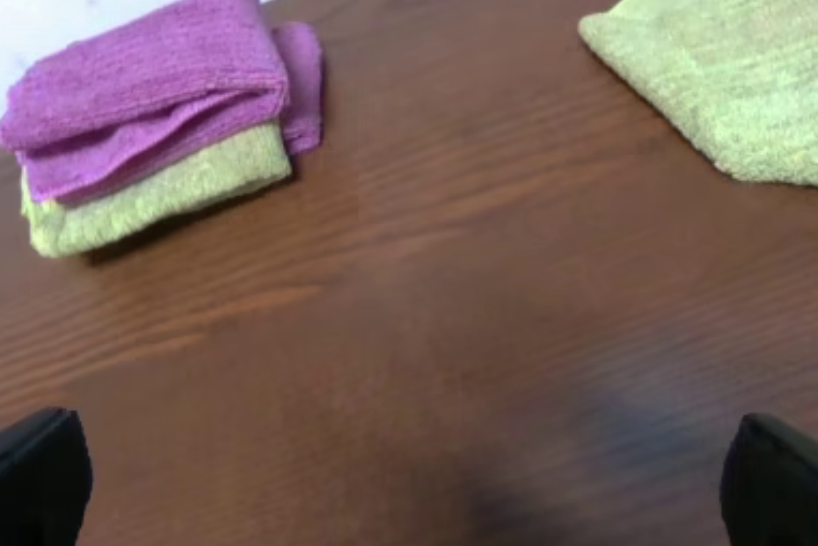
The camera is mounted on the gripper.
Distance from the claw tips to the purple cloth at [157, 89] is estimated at 12 in.
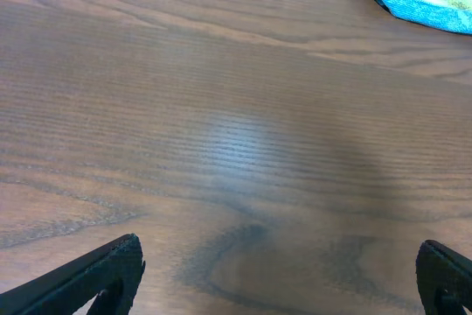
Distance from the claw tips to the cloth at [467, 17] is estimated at 16 in.
